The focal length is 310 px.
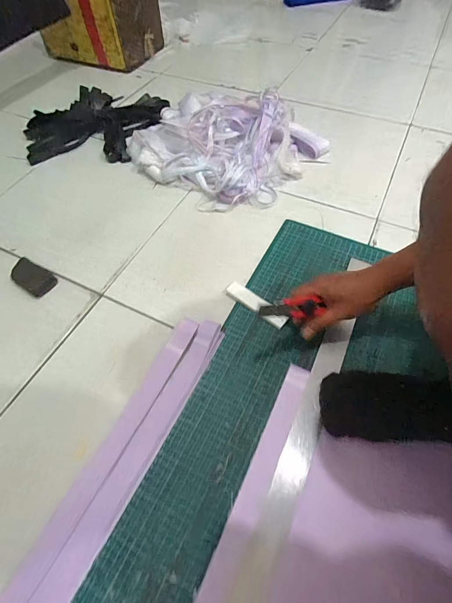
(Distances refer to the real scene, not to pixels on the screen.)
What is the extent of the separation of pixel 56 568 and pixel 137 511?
0.327 ft

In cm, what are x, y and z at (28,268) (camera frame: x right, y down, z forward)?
(-36.8, -6.1, 58.5)

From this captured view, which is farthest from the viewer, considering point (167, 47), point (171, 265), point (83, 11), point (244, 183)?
point (167, 47)

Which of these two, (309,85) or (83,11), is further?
(309,85)

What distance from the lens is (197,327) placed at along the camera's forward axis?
501mm

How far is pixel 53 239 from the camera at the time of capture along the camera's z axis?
25.38 inches

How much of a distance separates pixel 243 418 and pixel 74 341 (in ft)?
0.978

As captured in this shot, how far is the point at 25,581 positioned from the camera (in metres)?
0.354

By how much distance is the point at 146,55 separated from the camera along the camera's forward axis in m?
1.074

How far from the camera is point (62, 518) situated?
15.05 inches

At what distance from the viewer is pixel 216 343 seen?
0.492 m

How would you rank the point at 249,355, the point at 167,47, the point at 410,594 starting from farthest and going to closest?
the point at 167,47 → the point at 249,355 → the point at 410,594

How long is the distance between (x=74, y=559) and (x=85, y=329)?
30.4 cm

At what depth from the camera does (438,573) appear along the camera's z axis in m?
0.333

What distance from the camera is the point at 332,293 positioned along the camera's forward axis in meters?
0.440

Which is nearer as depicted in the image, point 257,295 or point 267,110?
point 257,295

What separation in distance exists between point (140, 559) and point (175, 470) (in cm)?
9.6

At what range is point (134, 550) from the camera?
14.40 inches

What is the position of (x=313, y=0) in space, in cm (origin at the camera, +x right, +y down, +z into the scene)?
(37.8, -130.0, 135.6)

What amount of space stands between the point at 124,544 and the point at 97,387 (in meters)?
0.202

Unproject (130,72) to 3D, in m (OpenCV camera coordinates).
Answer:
(-0.311, -0.750, 1.027)

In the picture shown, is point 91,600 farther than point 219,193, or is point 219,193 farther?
point 219,193

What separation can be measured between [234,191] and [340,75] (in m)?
0.894
